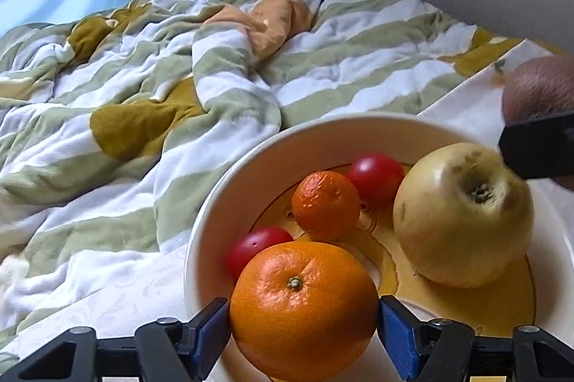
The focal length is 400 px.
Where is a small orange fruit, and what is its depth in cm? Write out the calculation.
Location: (326, 200)
Opposite edges: (305, 177), (346, 232)
Size in pixels = √((346 − 305)² + (232 − 177)²) = 69 px
Actual size ≈ 3.5 cm
Depth = focal length × actual size ÷ size in pixels = 400 × 3.5 ÷ 69 = 20.3 cm
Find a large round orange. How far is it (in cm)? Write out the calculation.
Location: (302, 300)
Opposite edges: (229, 312), (377, 312)
Size in pixels = 377 − 229 = 148 px
Actual size ≈ 5.1 cm
Depth = focal length × actual size ÷ size in pixels = 400 × 5.1 ÷ 148 = 13.8 cm
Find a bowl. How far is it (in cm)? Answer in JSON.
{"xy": [542, 289], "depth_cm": 18.0}
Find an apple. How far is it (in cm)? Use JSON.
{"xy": [462, 212], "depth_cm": 15.8}
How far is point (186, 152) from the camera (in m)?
0.45
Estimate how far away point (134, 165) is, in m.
0.51
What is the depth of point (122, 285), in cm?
21.9
